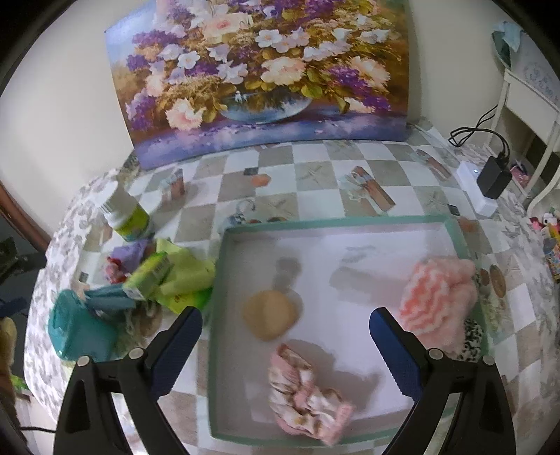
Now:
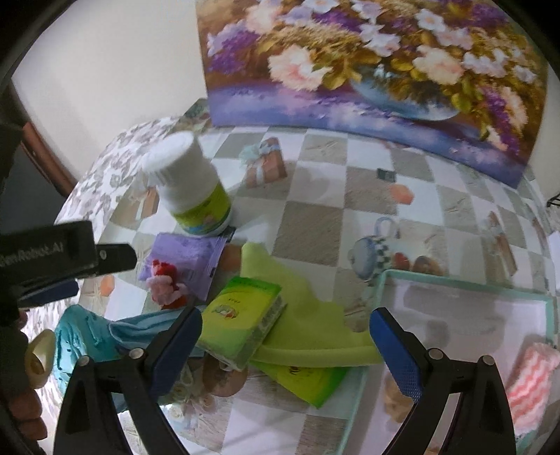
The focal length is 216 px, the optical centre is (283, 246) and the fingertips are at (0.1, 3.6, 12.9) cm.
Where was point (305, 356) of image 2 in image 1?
[177, 285]
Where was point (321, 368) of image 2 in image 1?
[189, 292]
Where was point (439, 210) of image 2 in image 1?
[293, 181]
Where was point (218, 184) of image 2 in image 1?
[137, 206]
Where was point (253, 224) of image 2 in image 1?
[164, 228]
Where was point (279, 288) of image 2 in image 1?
[166, 253]
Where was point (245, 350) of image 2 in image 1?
[143, 285]
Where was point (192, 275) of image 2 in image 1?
[129, 263]
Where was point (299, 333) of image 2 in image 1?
[178, 276]
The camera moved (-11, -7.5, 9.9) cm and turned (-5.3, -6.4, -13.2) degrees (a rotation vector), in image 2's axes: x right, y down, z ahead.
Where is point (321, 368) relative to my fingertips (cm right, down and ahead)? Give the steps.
Match in image 1: (189, 292)
Lens distortion: too large to triangulate
Depth by eye: about 13.3 cm
Right of the camera: about 2.6 cm
Down from the camera: about 8.5 cm
Offset = (right, down, depth) - fingertips = (2.6, 8.5, 13.3) - (0.1, 3.6, 12.9) = (2.5, 4.9, 0.4) cm
If I closed now, would that point be between the fingertips? no
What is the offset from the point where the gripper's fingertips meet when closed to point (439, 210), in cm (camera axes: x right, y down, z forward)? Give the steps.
Match in image 1: (293, 181)
Lens distortion: too large to triangulate
Depth by eye: about 20.6 cm
Right of the camera: about 18.6 cm
Down from the camera: about -4.3 cm
Offset = (right, down, depth) - fingertips = (18.6, -4.3, 20.6) - (0.1, 3.6, 12.9) = (18.5, -7.9, 7.7) cm
If I closed now, would that point be between the fingertips? no
